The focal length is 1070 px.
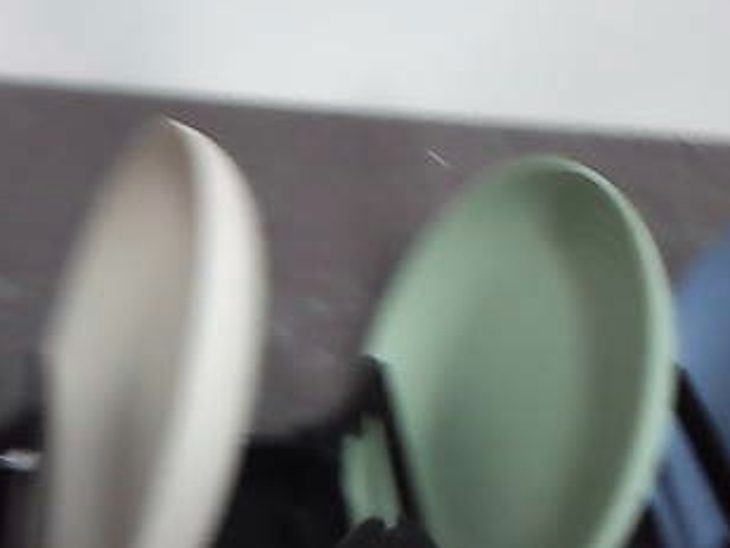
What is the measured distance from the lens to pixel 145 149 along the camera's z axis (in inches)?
16.34

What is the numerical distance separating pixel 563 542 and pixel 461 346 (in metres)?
0.130

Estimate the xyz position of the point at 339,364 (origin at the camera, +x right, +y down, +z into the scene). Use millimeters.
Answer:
(-14, 49, 579)

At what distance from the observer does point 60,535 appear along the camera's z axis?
38.5 cm

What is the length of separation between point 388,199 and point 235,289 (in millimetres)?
391

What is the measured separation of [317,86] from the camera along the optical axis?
2.463 feet

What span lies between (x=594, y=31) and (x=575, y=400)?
422 millimetres

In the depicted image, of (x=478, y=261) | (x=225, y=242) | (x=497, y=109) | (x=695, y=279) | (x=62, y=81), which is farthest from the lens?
(x=497, y=109)

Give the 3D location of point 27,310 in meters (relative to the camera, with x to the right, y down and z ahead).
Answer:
(-0.175, 0.019, 0.560)

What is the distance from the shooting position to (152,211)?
41.5 cm

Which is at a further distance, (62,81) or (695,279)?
(62,81)

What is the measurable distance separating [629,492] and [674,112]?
0.542m

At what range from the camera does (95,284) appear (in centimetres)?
44.2

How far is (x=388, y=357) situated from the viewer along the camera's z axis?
49.1cm

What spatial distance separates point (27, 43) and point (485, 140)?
0.317 metres

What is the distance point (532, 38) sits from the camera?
0.753 metres

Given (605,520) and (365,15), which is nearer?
(605,520)

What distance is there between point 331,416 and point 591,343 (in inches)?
5.85

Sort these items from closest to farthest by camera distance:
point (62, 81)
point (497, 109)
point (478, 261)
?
1. point (478, 261)
2. point (62, 81)
3. point (497, 109)

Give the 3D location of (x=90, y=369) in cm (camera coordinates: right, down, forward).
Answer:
(-11.0, 3.8, 43.0)

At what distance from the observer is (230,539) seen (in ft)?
1.563

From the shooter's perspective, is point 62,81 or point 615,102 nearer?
point 62,81

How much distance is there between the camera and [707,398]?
0.533 m
